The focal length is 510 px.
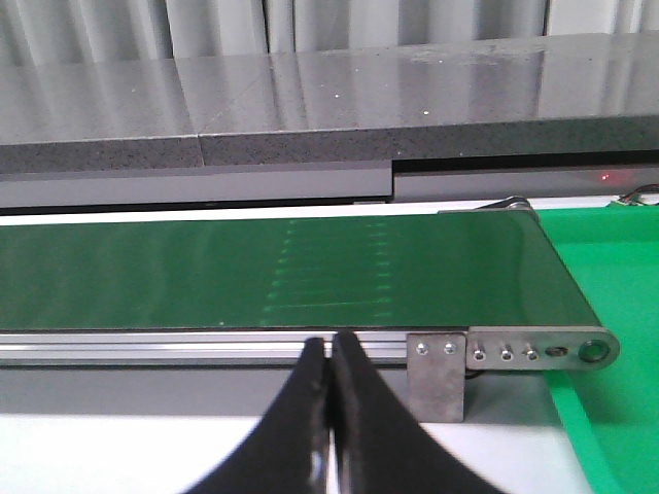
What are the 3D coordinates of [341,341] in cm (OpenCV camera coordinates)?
(0.3, 2.3, 10.9)

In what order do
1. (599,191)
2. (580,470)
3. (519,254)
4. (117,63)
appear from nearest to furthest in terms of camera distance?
(580,470), (519,254), (599,191), (117,63)

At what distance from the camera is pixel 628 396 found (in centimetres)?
32.2

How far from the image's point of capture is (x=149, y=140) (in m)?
0.592

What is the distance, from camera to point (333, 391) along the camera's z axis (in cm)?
8.9

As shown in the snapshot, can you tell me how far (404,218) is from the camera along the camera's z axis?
417mm

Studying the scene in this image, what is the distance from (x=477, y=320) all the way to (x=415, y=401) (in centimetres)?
6.6

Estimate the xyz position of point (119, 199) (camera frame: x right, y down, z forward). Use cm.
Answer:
(-26.2, -4.6, 64.8)

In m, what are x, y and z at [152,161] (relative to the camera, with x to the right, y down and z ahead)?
(-0.206, -0.088, 0.605)

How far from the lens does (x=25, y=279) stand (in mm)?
374

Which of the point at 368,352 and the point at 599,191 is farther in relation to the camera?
the point at 599,191

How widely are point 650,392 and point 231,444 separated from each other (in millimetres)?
266

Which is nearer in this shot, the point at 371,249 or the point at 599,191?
the point at 371,249

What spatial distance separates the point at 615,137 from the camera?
0.545 metres

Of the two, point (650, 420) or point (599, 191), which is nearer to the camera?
point (650, 420)

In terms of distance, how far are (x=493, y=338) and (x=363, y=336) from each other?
0.073m

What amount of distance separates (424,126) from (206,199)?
28.1 cm

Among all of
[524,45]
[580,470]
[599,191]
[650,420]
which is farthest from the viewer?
[524,45]

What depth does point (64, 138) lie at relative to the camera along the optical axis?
0.613 metres

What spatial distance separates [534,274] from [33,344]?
321mm

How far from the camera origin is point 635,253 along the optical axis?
469mm

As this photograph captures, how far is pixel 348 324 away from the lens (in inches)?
11.81

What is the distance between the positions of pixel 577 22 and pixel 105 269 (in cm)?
112.0
